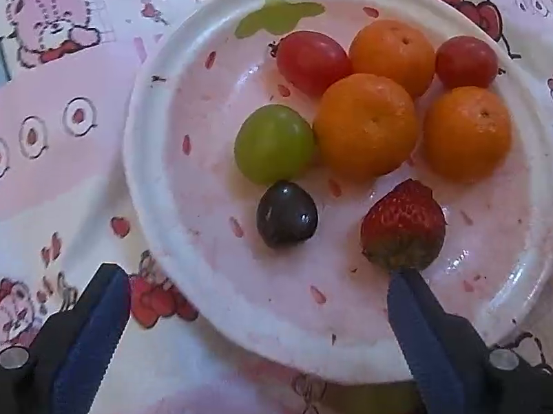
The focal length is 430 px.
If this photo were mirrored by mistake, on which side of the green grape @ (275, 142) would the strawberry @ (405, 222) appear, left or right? Left.
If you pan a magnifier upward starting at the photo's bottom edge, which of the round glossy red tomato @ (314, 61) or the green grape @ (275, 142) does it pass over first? The green grape.
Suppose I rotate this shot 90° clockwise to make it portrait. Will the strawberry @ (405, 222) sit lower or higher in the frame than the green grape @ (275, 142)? Lower.
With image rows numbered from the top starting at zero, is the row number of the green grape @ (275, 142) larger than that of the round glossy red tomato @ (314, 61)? Yes.
